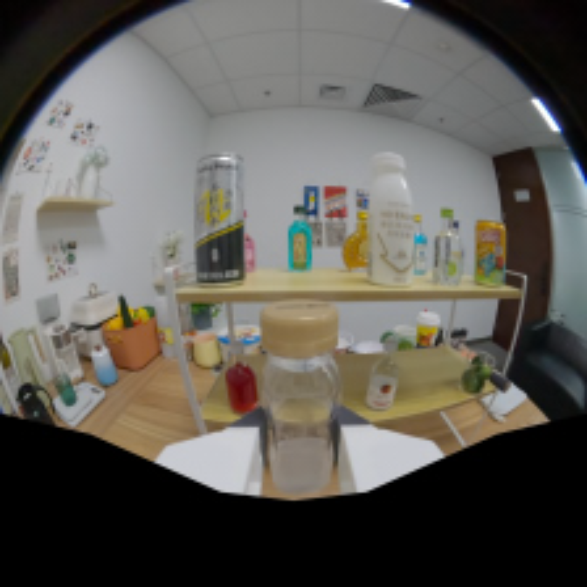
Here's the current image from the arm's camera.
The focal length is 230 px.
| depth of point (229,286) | 0.23 metres |
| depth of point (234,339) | 0.43 metres |
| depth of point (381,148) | 1.80 metres |
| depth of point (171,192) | 1.37 metres |
